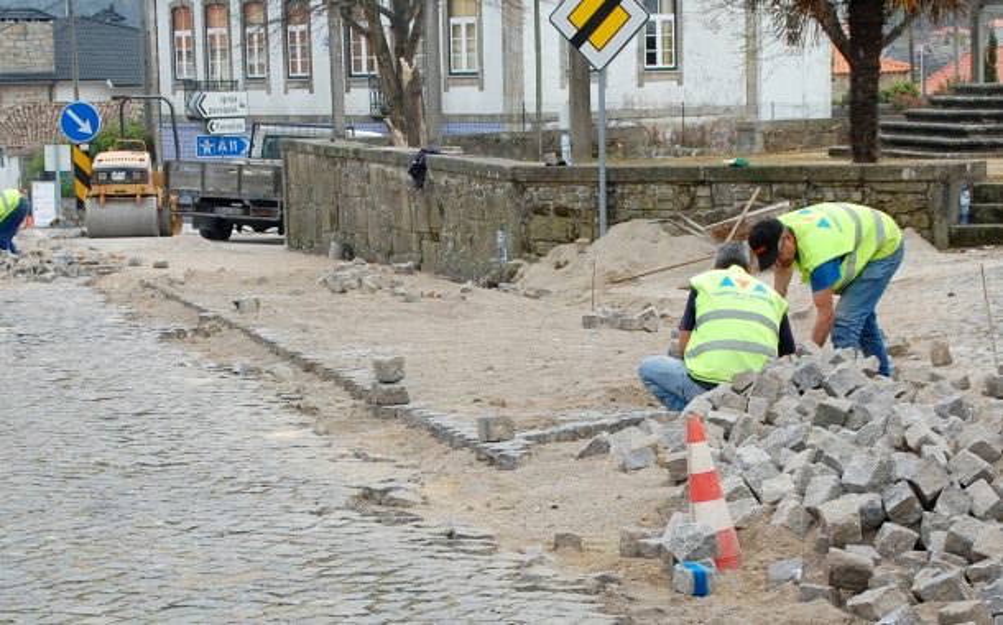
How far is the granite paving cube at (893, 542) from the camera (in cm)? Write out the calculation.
Opposite edges: (874, 539), (918, 539)
True size ≈ 15.9 cm
Size in pixels = 918 - 874 = 44 px
Focal length ≈ 1940 px
Distance from the camera = focal length × true size / size in pixels = 1940 × 15.9 / 44 = 701.0 cm
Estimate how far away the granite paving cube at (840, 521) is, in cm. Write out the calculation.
Opposite edges: (840, 497), (840, 548)
True size ≈ 18.6 cm
Size in pixels = 548 - 497 = 51 px
Distance from the camera = focal length × true size / size in pixels = 1940 × 18.6 / 51 = 707.5 cm
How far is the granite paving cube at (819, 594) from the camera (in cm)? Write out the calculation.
Opposite edges: (797, 591), (841, 597)
True size ≈ 15.1 cm
Size in pixels = √((841 - 797)² + (597 - 591)²) = 44 px
Distance from the camera = focal length × true size / size in pixels = 1940 × 15.1 / 44 = 665.8 cm
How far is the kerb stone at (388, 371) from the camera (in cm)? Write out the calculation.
Opposite edges: (372, 369), (404, 369)
True size ≈ 20.0 cm
Size in pixels = 404 - 372 = 32 px
Distance from the camera = focal length × true size / size in pixels = 1940 × 20.0 / 32 = 1212.5 cm
